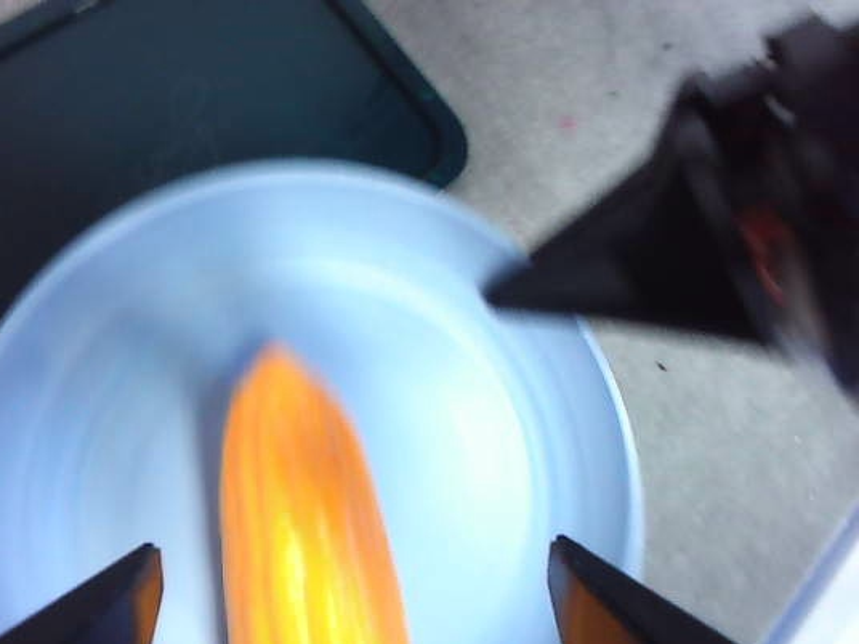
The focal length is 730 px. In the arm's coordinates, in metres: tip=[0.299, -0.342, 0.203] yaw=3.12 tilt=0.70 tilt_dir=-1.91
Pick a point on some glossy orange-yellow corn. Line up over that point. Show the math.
Glossy orange-yellow corn: pixel (326, 591)
Spot straight below the gripper: (285, 582)
Offset right in the picture ≈ 0.012 m
Offset up in the picture ≈ -0.003 m
Picture right, in the arm's axes = (cos(yaw), sin(yaw)) = (cos(3.12), sin(3.12)) = (-1.000, 0.022)
Picture up, in the arm's axes = (-sin(yaw), cos(yaw)) = (-0.022, -1.000)
Move = offset right × picture right + offset up × picture up = 0.012 × (-1.000, 0.022) + (-0.003) × (-0.022, -1.000) = (-0.012, 0.003) m
Goal = tip + move = (0.299, -0.342) + (-0.012, 0.003) = (0.287, -0.339) m
Length of the move = √((-0.012)² + 0.003²) = 0.012 m
Lined up before the move (within 0.02 m)? 0.012 < 0.02, so yes
